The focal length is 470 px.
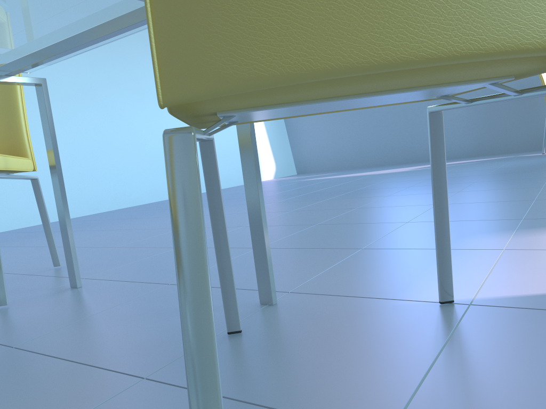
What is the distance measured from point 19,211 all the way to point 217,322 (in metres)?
3.00

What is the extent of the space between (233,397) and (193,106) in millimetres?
369

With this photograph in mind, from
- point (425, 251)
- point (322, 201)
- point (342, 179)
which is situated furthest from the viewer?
point (342, 179)

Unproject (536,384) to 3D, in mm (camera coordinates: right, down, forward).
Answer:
(288, 197, 518)

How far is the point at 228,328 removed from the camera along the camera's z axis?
0.78 meters

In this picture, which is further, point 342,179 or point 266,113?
point 342,179

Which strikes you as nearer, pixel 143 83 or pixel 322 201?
pixel 322 201

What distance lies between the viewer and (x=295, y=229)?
1771 millimetres

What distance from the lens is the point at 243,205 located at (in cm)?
291

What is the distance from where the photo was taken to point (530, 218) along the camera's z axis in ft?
4.66

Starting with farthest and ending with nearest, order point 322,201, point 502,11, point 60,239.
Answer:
point 322,201, point 60,239, point 502,11

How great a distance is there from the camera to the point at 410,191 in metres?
2.50

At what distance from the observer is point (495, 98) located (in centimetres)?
53

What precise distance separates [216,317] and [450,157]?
4.67 metres

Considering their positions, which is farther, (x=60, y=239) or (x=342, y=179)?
(x=342, y=179)

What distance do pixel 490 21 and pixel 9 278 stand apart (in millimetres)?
1601

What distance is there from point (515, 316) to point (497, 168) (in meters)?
2.83

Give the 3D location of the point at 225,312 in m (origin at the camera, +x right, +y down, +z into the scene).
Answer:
(-0.08, 0.18, 0.77)

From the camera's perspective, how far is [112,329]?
887mm

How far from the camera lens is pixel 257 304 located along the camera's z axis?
93 centimetres

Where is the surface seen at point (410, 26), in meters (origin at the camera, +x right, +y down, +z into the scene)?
(0.10, -0.12, 0.33)

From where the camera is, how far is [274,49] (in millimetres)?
332

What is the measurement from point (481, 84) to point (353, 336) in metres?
0.41
